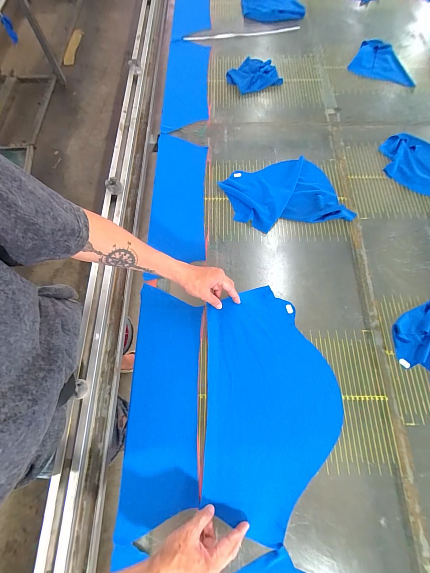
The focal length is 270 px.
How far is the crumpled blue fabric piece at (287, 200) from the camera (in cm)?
78.1
